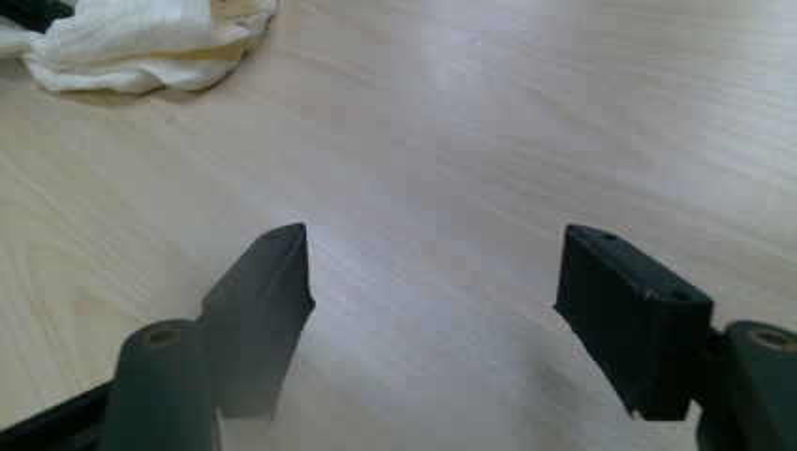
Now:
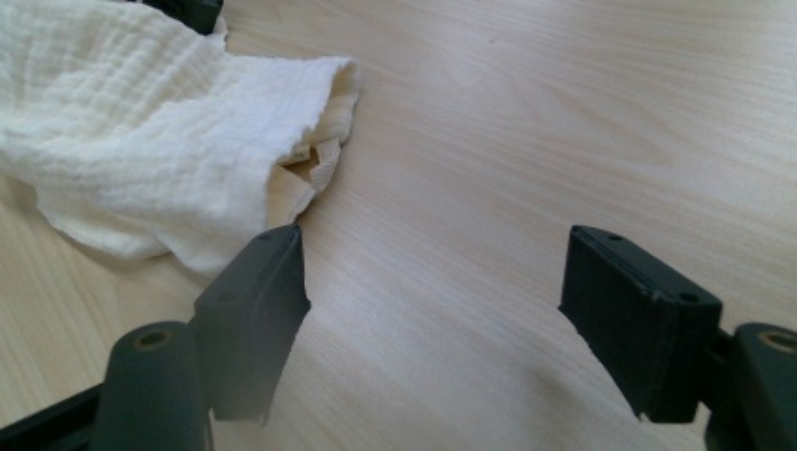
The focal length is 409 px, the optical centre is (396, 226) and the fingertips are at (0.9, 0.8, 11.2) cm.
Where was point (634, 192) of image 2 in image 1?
[614, 200]
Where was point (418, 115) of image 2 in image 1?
[394, 120]
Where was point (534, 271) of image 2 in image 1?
[513, 283]
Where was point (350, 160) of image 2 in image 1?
[322, 169]
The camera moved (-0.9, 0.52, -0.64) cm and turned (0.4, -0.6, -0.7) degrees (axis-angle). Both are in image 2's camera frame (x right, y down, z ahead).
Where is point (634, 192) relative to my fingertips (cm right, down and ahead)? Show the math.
In image 1: (614, 200)
Lens distortion: small
With the camera's turn undone = (614, 200) rotated by (-0.4, 0.6, 0.7) degrees = (620, 205)
Shift in x = 620 - 634 = -14 px
Pixels from centre = 620 - 396 = 224 px
Depth = (focal length * move right - pixels from centre * move ahead) / shift = (409 * (-0.9) - 224 * (-0.64)) / (-14) = (-368.1 - (-143.36)) / (-14) = -224.74 / (-14) = 16.1 cm
Right of the camera = (x - centre x) * depth / focal length = (634 - 396) * 16.1 / 409 = 9.4 cm
Down from the camera = (y - centre y) * depth / focal length = (192 - 226) * 16.1 / 409 = -1.3 cm
From the fingertips = (right, down, depth) - fingertips = (9.4, -1.3, 16.1) - (0.9, 0.8, 11.2) = (8.5, -2.1, 4.9) cm
Is that point where the fingertips would close? no
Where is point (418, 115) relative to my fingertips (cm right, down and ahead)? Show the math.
In image 1: (394, 120)
Lens distortion: small
With the camera's turn undone = (394, 120) rotated by (-0.4, 0.6, 0.7) degrees = (400, 123)
Shift in x = 400 - 418 = -18 px
Pixels from centre = 400 - 396 = 4 px
Depth = (focal length * move right - pixels from centre * move ahead) / shift = (409 * (-0.9) - 4 * (-0.64)) / (-18) = (-368.1 - (-2.56)) / (-18) = -365.54 / (-18) = 20.3 cm
Right of the camera = (x - centre x) * depth / focal length = (418 - 396) * 20.3 / 409 = 1.1 cm
Down from the camera = (y - centre y) * depth / focal length = (115 - 226) * 20.3 / 409 = -5.5 cm
From the fingertips = (right, down, depth) - fingertips = (1.1, -5.5, 20.3) - (0.9, 0.8, 11.2) = (0.2, -6.3, 9.1) cm
Is that point where the fingertips would close? no
